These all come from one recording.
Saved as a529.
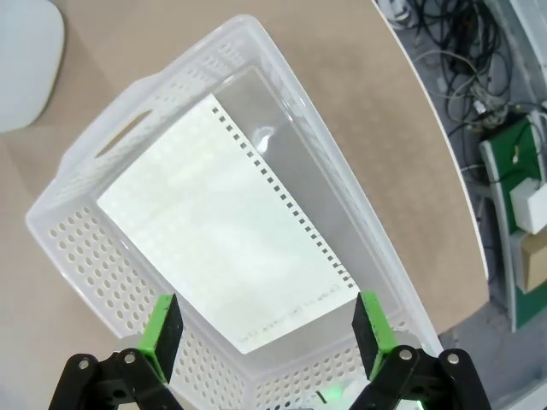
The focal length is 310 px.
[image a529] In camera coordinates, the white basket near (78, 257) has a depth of 21 cm.
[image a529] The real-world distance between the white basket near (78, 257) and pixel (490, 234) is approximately 140 cm.
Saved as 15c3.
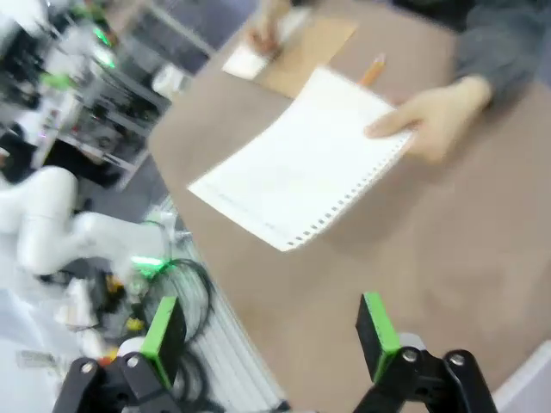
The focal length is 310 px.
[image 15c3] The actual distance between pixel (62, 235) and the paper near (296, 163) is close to 59 cm.
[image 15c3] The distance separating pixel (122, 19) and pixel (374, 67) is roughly 203 cm.
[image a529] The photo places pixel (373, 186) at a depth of 24 cm.
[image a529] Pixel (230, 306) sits 28 cm from the camera.
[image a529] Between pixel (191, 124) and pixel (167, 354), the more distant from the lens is pixel (191, 124).
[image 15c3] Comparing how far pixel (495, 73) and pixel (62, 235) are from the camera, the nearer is pixel (495, 73).
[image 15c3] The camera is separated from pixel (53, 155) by 210 cm.
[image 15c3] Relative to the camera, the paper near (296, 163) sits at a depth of 29 cm.
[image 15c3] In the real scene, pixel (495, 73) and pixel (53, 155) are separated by 281 cm, point to point.
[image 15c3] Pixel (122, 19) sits 166 cm from the camera.
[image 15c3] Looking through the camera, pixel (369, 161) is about 28 cm away.
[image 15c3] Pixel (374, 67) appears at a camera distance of 47 cm.
